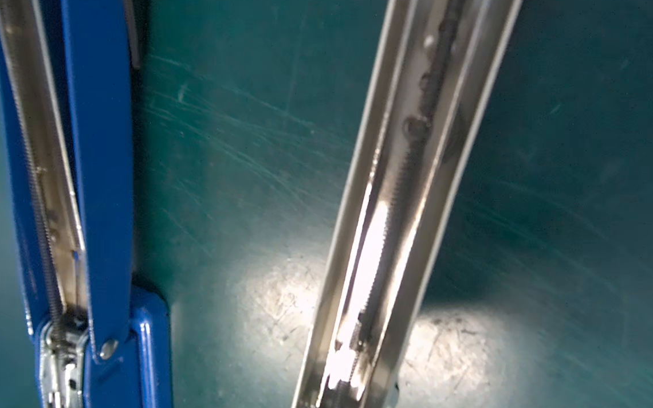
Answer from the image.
Estimate the true distance between the spot at (x=336, y=114) and the spot at (x=240, y=392). No need to be exact.

Around 102 mm.

Determine whether the spot at (x=439, y=275) is located at a distance greater than 70 mm from the camera.

Yes.

Is the spot at (x=101, y=87) nearer to the point the photo was taken from than the spot at (x=179, y=197)?

Yes.

What distance separates the spot at (x=336, y=114) from the camera? No need to be exact.

Around 105 mm.

From this vantage point, how far off is the spot at (x=335, y=362)? No need to be exact.

Around 92 mm.

Compute the depth of the spot at (x=240, y=392) in camera coordinates. No need to be exact.

Around 142 mm.

From this vantage point, how far off is the spot at (x=573, y=277)? No need to be exact.

Around 95 mm.

